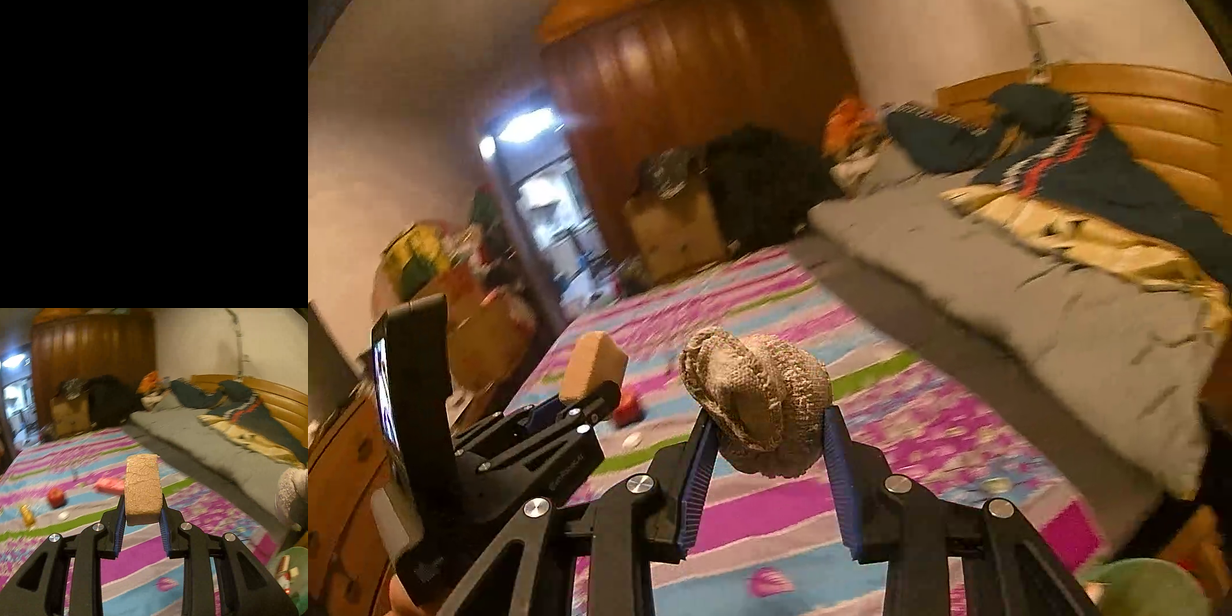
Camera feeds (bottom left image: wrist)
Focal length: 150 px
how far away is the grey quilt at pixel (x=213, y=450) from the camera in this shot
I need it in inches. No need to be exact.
Around 27 inches

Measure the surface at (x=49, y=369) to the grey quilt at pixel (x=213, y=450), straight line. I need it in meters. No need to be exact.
Around 2.17 meters

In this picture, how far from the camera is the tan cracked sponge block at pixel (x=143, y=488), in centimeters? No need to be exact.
Around 11 centimeters

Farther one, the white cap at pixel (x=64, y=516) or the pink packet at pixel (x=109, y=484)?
The pink packet

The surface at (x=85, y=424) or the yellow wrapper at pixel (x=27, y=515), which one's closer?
The yellow wrapper at pixel (x=27, y=515)

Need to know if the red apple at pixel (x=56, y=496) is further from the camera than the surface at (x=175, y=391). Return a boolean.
False

